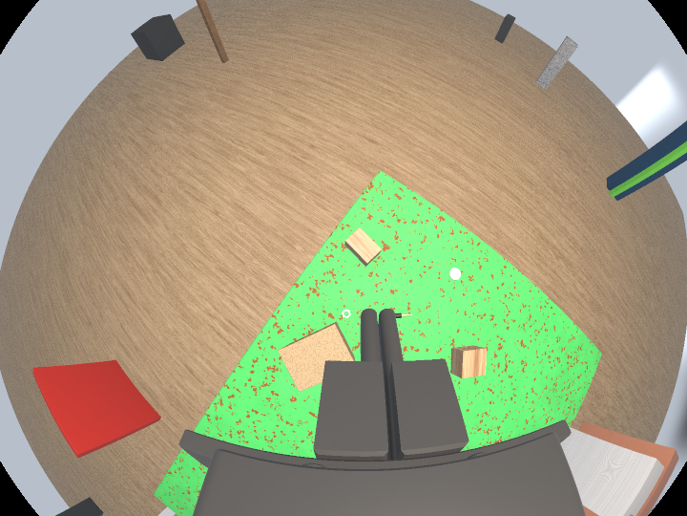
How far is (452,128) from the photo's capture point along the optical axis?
4.021 ft

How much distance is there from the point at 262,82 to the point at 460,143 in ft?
4.34

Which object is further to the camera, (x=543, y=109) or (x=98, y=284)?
(x=543, y=109)

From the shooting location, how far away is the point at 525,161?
1191 millimetres

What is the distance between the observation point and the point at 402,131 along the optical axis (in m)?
1.21

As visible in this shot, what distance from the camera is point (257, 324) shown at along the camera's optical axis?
997 millimetres

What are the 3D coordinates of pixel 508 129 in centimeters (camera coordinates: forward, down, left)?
(124.6, -85.6, -109.8)

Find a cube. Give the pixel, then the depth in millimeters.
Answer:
(468, 361), 333 millimeters

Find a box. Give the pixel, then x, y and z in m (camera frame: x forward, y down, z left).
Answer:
[314,355], at (0.304, 0.127, 0.038)

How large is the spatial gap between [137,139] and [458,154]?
2.19m

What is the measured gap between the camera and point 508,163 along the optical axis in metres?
1.18

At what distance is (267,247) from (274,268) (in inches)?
3.84

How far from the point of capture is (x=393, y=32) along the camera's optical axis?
1.48m

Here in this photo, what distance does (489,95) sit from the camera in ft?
4.33

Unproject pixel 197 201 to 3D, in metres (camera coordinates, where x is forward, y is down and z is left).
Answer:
(1.126, -0.298, 0.770)

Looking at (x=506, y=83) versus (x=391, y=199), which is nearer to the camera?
(x=391, y=199)

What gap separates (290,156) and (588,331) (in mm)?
2052

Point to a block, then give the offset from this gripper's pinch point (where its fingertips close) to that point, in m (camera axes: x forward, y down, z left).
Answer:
[363,247], offset (0.285, -0.044, -0.016)

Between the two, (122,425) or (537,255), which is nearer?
(122,425)

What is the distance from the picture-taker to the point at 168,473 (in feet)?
1.01

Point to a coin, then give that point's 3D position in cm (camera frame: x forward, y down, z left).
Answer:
(454, 273), at (40.7, 2.8, -19.6)
